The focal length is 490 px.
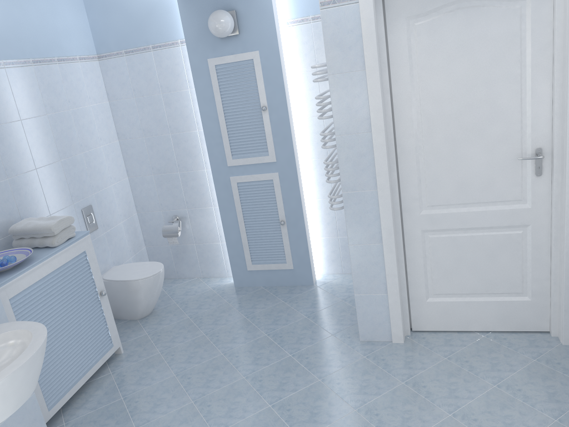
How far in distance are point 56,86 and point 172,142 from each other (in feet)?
3.18

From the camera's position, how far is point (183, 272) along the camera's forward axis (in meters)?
4.56

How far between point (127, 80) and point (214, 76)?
0.89 metres

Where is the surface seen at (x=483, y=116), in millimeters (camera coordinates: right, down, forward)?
(1074, -523, 2656)

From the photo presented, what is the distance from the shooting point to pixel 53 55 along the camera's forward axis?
358 cm

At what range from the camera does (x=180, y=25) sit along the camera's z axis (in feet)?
12.5

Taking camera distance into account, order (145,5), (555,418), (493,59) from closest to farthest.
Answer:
1. (555,418)
2. (493,59)
3. (145,5)

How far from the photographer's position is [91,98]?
396cm

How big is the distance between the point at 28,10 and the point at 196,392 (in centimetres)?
278

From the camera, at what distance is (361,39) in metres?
2.57

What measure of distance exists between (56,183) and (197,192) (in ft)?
3.74

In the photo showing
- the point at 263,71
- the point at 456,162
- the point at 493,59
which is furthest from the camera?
the point at 263,71

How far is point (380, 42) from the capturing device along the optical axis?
2.62 m

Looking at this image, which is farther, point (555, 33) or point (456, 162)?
point (456, 162)

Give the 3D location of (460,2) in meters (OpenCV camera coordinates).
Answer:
(0.90, -1.07, 2.51)

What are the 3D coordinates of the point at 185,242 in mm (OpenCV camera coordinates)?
(-890, 258, 4447)

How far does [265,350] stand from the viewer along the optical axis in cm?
324

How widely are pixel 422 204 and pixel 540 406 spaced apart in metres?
1.19

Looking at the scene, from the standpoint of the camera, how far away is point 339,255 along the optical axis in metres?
4.11

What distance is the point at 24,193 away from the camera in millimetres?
3243

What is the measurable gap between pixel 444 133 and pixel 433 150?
11 cm

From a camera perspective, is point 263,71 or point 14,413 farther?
point 263,71

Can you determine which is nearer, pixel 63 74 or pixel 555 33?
pixel 555 33
